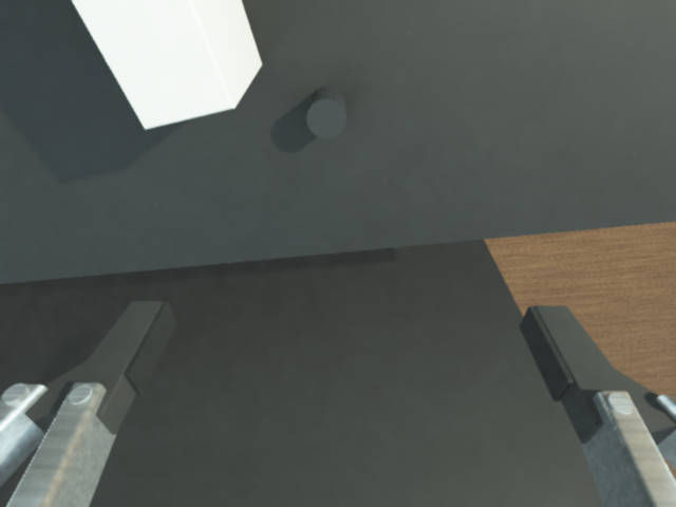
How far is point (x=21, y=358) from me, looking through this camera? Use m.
0.684
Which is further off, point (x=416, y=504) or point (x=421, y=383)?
point (x=421, y=383)
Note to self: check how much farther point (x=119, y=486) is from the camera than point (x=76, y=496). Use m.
0.417
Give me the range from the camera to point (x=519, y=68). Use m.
0.215
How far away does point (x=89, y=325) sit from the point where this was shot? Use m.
0.729
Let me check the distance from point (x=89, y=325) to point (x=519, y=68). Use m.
0.832
